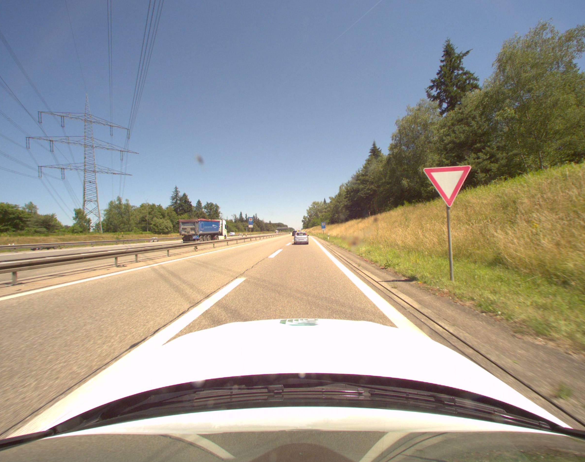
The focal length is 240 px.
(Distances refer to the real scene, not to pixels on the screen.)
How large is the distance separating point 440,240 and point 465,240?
4.82ft

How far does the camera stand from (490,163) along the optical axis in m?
18.0

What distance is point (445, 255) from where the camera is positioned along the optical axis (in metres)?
8.91

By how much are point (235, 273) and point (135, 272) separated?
171 inches

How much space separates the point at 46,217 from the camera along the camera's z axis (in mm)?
68984

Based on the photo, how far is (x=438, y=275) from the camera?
21.2 feet

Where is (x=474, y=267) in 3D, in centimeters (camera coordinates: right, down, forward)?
(528, 104, 679)

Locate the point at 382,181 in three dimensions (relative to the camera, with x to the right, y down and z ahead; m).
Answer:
(14.67, -7.96, 38.27)

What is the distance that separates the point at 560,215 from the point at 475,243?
2.59m

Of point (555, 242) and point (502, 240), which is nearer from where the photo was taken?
point (555, 242)

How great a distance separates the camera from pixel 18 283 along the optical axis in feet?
27.1

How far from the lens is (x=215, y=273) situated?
9.06m

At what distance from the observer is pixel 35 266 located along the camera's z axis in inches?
315

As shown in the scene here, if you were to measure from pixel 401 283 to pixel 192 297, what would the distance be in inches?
213

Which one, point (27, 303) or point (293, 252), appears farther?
point (293, 252)

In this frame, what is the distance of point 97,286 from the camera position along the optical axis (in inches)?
289

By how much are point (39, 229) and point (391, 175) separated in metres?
92.5

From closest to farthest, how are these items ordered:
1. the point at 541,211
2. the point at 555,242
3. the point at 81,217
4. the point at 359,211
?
the point at 555,242
the point at 541,211
the point at 359,211
the point at 81,217

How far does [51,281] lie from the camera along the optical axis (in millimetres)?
8392

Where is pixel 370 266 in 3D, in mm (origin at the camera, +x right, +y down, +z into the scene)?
(3166, 1422, 9559)

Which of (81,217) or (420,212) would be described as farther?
(81,217)

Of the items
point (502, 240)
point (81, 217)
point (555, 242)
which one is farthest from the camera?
point (81, 217)

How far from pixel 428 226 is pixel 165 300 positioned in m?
12.2
